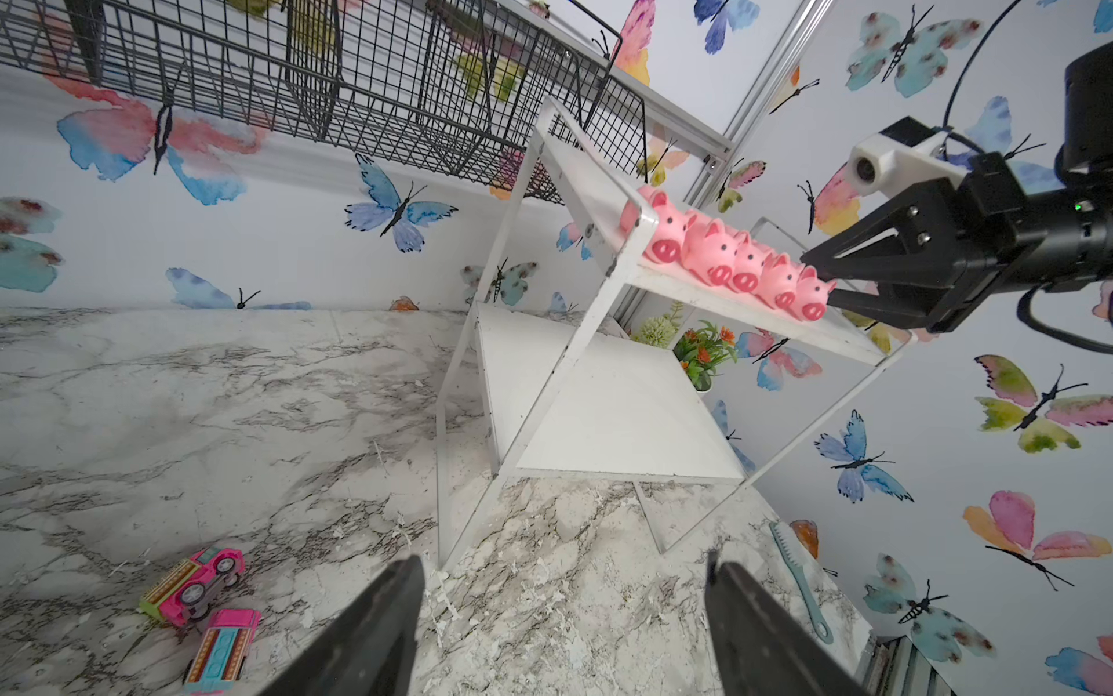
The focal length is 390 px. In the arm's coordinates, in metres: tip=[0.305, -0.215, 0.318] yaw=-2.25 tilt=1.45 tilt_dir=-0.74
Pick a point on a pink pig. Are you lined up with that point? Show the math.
Pink pig: at (809, 305)
Going straight down, the gripper lands: below the picture
Error right in the picture ≈ 0.159 m
Error up in the picture ≈ 0.181 m
Picture right, in the arm's axes = (cos(yaw), sin(yaw)) = (cos(-2.25), sin(-2.25)) = (-0.628, -0.778)
Picture up, in the arm's axes = (-sin(yaw), cos(yaw)) = (0.778, -0.628)
Move = error right * picture right + error up * picture up = 0.159 * (-0.628, -0.778) + 0.181 * (0.778, -0.628) = (0.041, -0.237) m
New position = tip + move = (0.305, -0.215) + (0.041, -0.237) = (0.346, -0.452) m
Length of the move = sqrt(0.041^2 + (-0.237)^2) = 0.241 m
Lined up (within 0.02 m)? 0.241 >= 0.02, so no
